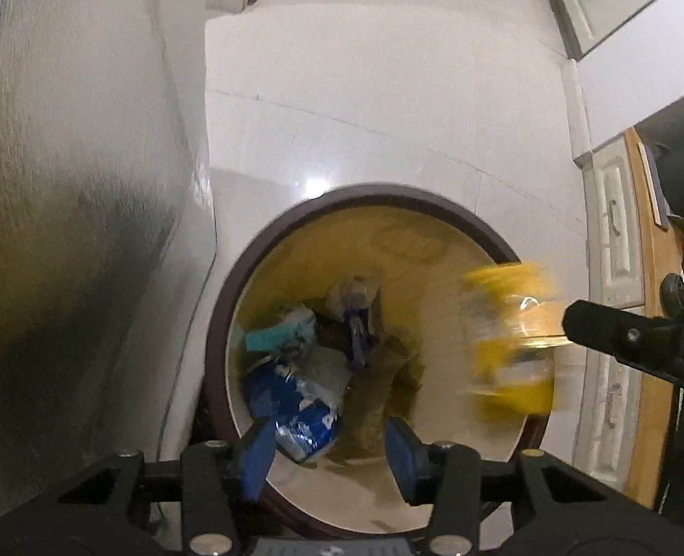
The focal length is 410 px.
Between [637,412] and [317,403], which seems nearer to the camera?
[317,403]

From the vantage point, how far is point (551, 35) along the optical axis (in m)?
1.276

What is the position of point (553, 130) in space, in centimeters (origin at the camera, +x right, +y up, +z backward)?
(65.7, 48.4, -109.2)

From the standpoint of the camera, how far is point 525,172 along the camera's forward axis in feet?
3.294

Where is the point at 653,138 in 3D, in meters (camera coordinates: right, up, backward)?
(0.866, 0.427, -0.840)

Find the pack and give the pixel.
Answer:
(511, 338)

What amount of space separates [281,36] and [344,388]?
0.897 m

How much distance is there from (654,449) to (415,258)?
2.624 ft

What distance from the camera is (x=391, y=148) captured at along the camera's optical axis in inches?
35.21

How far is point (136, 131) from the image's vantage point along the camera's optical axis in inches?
9.43

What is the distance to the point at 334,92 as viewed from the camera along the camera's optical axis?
2.926ft

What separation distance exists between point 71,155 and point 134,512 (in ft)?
0.599

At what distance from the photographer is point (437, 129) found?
947 millimetres

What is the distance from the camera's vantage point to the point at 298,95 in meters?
0.864

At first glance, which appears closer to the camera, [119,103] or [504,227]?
[119,103]

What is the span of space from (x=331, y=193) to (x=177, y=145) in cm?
17.3

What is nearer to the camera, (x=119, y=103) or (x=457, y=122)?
(x=119, y=103)

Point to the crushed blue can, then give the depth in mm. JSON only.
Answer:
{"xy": [296, 409], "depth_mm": 360}

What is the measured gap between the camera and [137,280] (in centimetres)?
33.2
